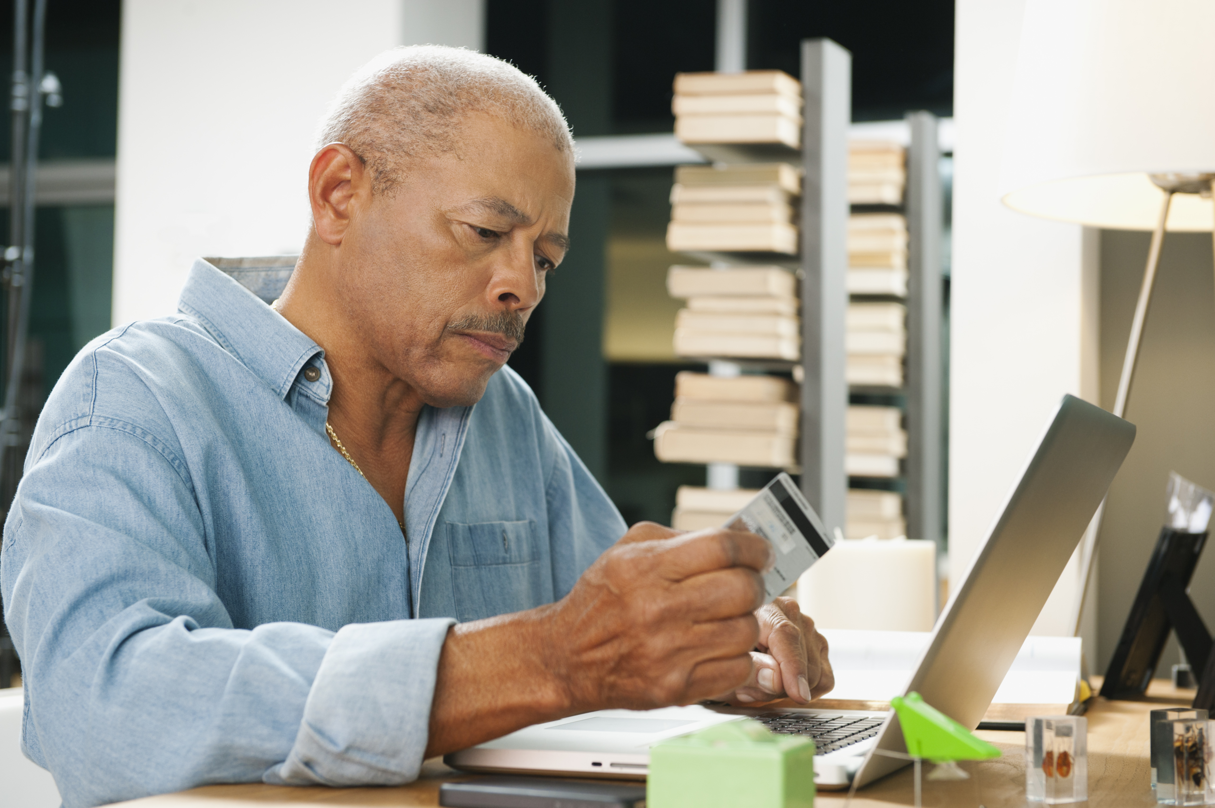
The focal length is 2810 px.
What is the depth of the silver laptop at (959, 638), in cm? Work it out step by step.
Edge pixels: (461, 769), (1094, 405)
Actual size: about 41.9 cm
Apparent size = sqrt((1094 - 461)^2 + (769 - 405)^2) = 730 px
Distance from the camera = focal length * actual size / apparent size = 2810 * 41.9 / 730 = 161.3 cm
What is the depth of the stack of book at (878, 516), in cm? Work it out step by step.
Edge pixels: (845, 519), (903, 519)
Actual size: about 9.0 cm
Apparent size = 903 - 845 = 58 px
Distance from the camera = focal length * actual size / apparent size = 2810 * 9.0 / 58 = 436.0 cm
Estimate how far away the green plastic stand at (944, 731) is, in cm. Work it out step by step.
Edge pixels: (895, 697), (986, 759)
Actual size: about 5.7 cm
Apparent size = sqrt((986 - 895)^2 + (759 - 697)^2) = 110 px
Distance from the camera = focal length * actual size / apparent size = 2810 * 5.7 / 110 = 145.6 cm
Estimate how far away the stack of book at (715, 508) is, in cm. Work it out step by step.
Edge pixels: (677, 490), (757, 494)
Actual size: about 11.3 cm
Apparent size = sqrt((757 - 677)^2 + (494 - 490)^2) = 80 px
Distance from the camera = focal length * actual size / apparent size = 2810 * 11.3 / 80 = 396.9 cm
